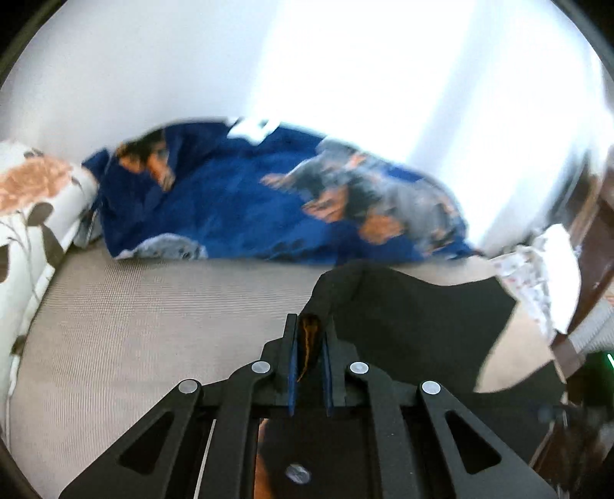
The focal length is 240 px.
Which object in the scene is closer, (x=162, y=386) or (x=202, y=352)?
(x=162, y=386)

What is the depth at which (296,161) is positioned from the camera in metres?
0.35

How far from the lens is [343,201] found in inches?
13.44

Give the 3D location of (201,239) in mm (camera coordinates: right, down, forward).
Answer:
(-130, -25, 269)

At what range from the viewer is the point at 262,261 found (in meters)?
0.34

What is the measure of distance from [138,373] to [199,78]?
41.6 centimetres

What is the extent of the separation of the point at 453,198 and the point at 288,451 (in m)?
0.74

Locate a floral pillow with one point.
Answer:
(35, 215)

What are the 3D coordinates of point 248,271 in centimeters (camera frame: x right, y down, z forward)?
(-8.0, 1.6, 31.3)

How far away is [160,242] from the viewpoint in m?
0.24

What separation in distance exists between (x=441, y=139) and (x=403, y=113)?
5.65 inches

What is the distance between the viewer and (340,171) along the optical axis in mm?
366

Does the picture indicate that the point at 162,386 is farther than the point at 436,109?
No

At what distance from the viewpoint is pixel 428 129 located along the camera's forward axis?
0.44 meters

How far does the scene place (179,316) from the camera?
0.746 ft

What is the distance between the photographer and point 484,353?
31.2cm

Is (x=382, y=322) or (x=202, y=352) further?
(x=382, y=322)

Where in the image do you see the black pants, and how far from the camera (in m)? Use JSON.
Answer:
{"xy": [415, 318], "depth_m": 0.292}

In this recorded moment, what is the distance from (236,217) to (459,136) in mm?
587
